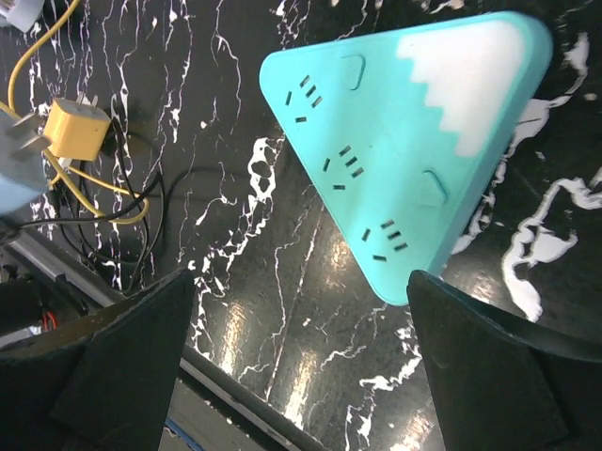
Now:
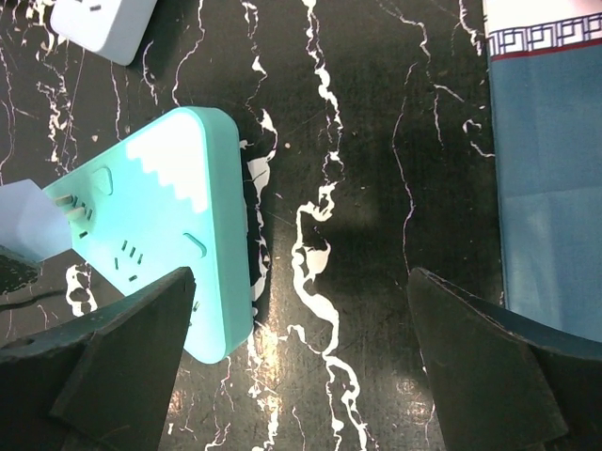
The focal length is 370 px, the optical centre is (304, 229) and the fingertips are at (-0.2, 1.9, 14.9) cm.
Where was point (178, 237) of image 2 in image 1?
[416, 171]
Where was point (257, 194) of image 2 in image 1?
[512, 142]
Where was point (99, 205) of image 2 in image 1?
[333, 96]
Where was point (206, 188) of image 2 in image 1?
[489, 132]
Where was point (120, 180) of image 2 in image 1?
[373, 79]
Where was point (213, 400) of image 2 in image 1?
[357, 320]
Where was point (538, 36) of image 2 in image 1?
out of view
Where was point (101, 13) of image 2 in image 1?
out of view
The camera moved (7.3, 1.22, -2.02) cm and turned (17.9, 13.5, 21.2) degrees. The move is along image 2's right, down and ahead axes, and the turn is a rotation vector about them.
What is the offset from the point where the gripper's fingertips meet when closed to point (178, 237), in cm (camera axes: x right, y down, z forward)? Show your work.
In image 1: (416, 171)
Lens distortion: small
Without the rotation = (416, 171) rotated by (-17.9, -13.5, -21.2) degrees = (320, 266)
Shift in x = 320 − 178 = 142 px
Pixels from centre = 320 − 304 = 16 px
Depth = (focal length × move right − pixels from centre × move ahead) / shift = (370 × 7.3 − 16 × (-2.02)) / 142 = (2701 − (-32.32)) / 142 = 2733.32 / 142 = 19.2 cm
Right of the camera = (x − centre x) × depth / focal length = (178 − 304) × 19.2 / 370 = -6.5 cm
Down from the camera = (y − centre y) × depth / focal length = (237 − 229) × 19.2 / 370 = 0.4 cm
From the fingertips = (right, down, depth) − fingertips = (-6.5, 0.4, 19.2) − (-0.2, 1.9, 14.9) = (-6.3, -1.5, 4.3) cm
Between the fingers? no
